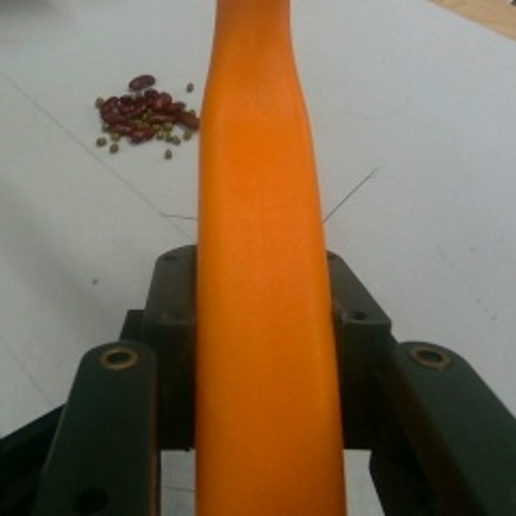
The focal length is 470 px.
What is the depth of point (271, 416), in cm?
7.0
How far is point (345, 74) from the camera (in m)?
0.304
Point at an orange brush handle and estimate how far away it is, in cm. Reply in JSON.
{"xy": [269, 446], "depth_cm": 6.8}
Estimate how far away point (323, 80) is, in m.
0.299
